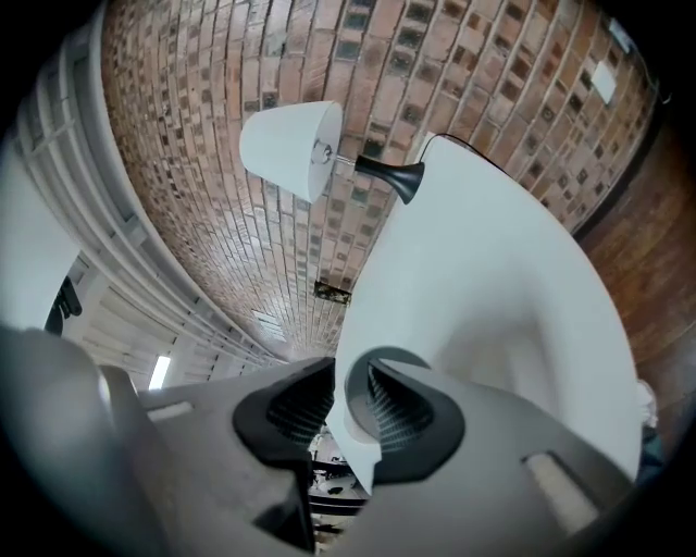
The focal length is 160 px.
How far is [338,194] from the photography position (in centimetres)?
48.3

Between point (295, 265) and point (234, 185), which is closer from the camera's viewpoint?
point (234, 185)

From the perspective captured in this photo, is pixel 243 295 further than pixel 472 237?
Yes

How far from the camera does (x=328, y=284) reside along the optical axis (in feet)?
2.961

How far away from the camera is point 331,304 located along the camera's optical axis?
3.550 ft

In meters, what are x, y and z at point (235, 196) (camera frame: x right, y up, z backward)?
(-0.463, 0.328, -0.541)

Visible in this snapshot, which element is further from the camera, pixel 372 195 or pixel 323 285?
pixel 323 285

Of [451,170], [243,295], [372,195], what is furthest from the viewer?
[243,295]

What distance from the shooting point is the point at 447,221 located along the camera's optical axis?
181mm

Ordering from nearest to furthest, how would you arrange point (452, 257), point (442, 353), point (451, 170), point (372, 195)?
1. point (442, 353)
2. point (452, 257)
3. point (451, 170)
4. point (372, 195)

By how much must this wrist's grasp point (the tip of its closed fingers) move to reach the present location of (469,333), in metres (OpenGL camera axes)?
(0.102, 0.008, -0.003)

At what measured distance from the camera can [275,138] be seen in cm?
21.6

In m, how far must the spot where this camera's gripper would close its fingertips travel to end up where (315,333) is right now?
1.745

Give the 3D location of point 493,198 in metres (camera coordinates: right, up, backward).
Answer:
(0.127, 0.071, -0.109)

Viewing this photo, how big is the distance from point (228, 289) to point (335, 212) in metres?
1.403

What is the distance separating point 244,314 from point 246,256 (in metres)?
1.446

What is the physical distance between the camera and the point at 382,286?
38.3cm

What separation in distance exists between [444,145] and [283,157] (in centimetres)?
27.6

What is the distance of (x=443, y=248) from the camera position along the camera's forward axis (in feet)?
0.587

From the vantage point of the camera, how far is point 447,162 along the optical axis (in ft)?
0.647

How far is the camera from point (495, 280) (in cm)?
9.9

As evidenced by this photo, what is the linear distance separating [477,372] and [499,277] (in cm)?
7.0

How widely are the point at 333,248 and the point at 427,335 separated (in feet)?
1.864

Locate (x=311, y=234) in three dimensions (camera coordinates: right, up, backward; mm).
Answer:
(-155, 174, -638)

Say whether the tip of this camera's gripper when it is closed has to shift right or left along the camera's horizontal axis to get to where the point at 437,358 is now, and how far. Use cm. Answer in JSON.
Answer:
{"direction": "right", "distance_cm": 9.0}

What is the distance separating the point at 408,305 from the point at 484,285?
0.420ft

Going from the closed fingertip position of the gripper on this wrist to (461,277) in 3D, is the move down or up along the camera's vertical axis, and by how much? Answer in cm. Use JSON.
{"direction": "up", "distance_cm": 5.3}
